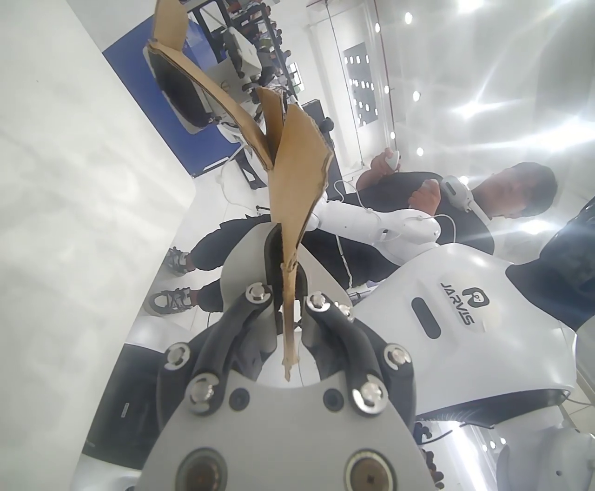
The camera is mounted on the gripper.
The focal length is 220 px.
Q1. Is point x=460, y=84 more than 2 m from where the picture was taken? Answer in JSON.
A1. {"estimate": true}

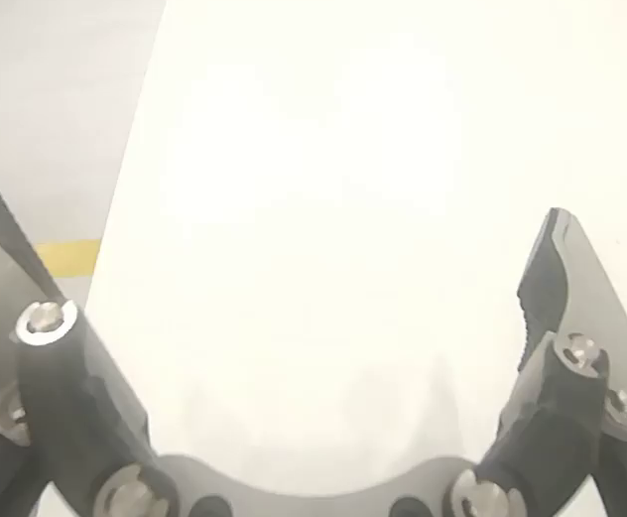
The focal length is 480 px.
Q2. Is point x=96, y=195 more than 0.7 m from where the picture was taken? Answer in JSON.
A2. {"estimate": true}

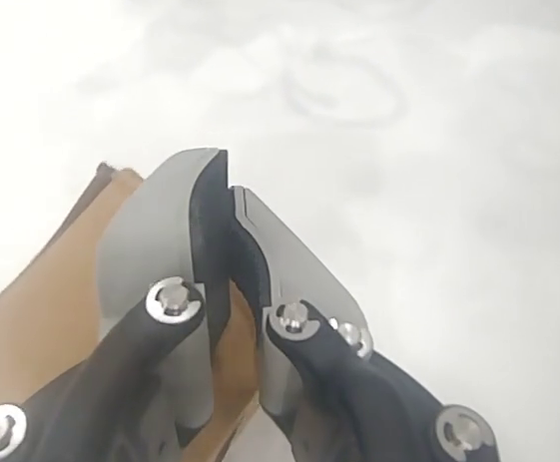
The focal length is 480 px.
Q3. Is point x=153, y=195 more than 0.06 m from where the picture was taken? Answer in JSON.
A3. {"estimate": true}

